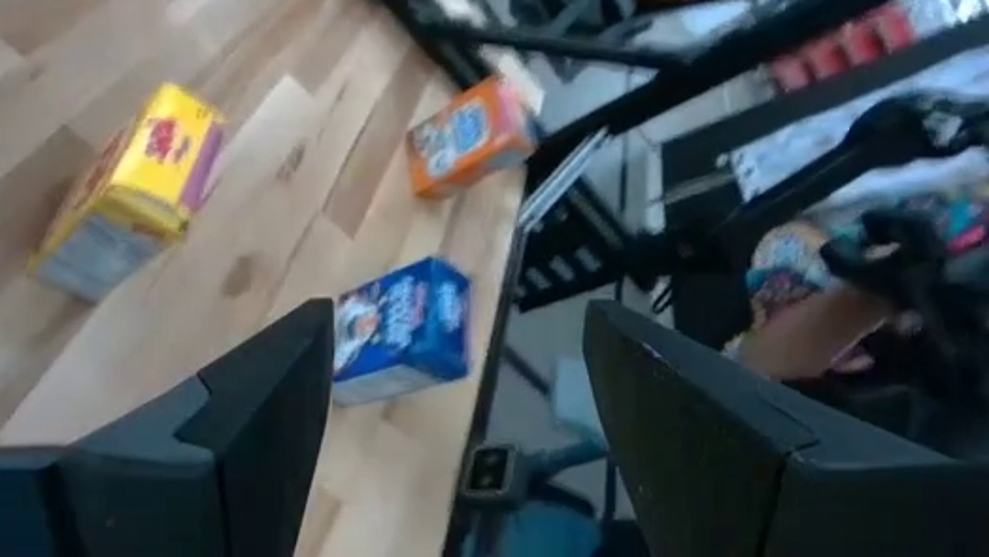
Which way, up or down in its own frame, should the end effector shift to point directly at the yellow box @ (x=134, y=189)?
Down.
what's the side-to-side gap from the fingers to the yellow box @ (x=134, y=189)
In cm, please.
13.6 cm to the left.
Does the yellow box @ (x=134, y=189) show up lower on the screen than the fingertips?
No.
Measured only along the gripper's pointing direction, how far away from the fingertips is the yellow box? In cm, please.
16.7 cm.
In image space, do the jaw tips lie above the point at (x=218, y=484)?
Yes.
